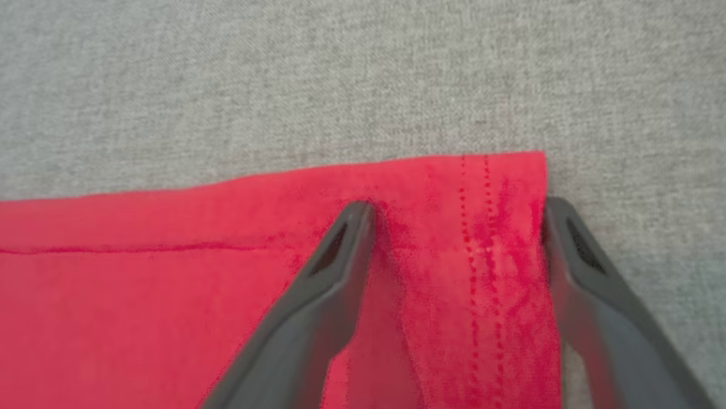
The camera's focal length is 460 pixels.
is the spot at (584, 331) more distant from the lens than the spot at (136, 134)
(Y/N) N.
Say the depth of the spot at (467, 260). 9.4 centimeters.
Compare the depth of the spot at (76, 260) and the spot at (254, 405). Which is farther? The spot at (76, 260).
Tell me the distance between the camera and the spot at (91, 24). 15.7 centimeters.
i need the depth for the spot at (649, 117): 8.6 centimeters.
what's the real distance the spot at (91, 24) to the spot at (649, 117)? 16.6 centimeters.
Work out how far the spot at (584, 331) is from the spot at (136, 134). 12.5 centimeters.
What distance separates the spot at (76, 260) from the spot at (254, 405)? 9.5 centimeters.
